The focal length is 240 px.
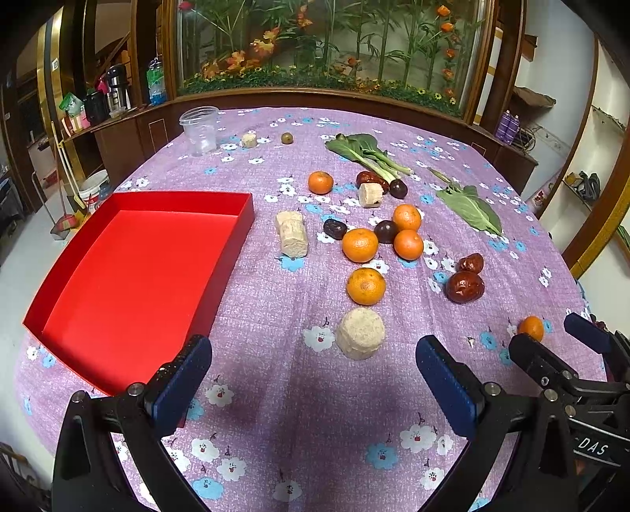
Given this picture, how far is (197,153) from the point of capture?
0.393 metres

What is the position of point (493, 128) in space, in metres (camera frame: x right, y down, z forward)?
(1.178, -0.899, 1.072)

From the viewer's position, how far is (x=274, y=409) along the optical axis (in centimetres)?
14.8

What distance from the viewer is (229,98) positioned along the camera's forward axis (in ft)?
3.429

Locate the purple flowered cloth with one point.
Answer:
(299, 414)

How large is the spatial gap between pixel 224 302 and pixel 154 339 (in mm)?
73

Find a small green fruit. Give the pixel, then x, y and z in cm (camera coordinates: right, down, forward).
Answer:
(286, 138), at (-5.4, -24.8, 42.4)

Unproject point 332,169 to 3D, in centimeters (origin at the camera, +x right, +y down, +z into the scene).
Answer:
(3.0, -15.5, 37.0)

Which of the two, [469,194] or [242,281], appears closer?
[242,281]

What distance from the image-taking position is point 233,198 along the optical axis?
25.6 cm

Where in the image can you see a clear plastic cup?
[200,130]

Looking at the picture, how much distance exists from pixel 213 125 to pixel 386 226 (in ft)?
1.188

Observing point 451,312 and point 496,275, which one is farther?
point 496,275

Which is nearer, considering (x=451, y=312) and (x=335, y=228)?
(x=451, y=312)

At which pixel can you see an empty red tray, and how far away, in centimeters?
[118, 272], 20.6 centimeters

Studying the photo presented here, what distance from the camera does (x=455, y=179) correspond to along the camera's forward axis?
0.412 metres

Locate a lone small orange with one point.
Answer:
[530,328]

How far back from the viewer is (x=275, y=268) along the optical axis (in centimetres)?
23.0

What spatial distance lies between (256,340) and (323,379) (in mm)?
60

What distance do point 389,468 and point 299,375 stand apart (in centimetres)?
10.0

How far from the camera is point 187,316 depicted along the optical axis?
0.613 feet

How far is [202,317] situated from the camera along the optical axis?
0.166 meters
